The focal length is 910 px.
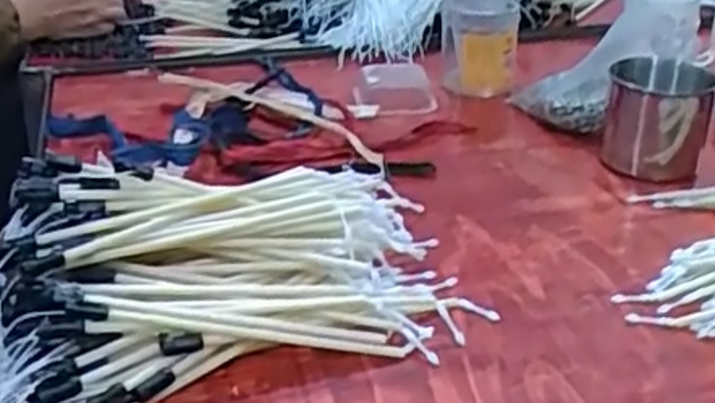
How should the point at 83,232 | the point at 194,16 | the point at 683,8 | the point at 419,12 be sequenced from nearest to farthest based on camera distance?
the point at 83,232, the point at 683,8, the point at 419,12, the point at 194,16

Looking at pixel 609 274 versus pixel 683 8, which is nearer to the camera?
pixel 609 274

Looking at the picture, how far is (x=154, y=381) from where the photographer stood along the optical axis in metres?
0.51

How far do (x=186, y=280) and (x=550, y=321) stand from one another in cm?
23.8

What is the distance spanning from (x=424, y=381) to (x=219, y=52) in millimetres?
681

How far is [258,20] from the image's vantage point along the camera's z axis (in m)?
1.18

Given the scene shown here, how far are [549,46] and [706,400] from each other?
754 mm

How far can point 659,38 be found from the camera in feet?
3.11

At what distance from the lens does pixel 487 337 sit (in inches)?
22.87

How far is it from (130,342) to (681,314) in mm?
357

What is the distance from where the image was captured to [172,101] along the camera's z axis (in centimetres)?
93.1

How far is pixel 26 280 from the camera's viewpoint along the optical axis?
1.705 feet

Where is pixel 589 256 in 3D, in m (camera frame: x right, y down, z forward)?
(0.175, 0.041, 0.682)

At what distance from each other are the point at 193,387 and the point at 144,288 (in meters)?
0.07

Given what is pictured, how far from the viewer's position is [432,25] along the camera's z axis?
1.09m

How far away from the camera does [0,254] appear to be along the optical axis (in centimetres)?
54.8

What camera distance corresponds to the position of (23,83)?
3.399 ft

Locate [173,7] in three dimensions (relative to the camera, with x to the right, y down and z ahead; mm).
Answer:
(-255, -270, 1271)

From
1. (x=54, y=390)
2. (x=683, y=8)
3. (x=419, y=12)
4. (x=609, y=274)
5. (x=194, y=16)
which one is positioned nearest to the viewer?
(x=54, y=390)

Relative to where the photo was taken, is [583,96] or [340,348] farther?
[583,96]

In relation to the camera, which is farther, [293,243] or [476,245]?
[476,245]

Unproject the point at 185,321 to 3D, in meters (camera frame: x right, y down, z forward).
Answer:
(-0.100, 0.070, 0.534)

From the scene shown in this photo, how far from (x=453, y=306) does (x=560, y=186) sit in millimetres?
219
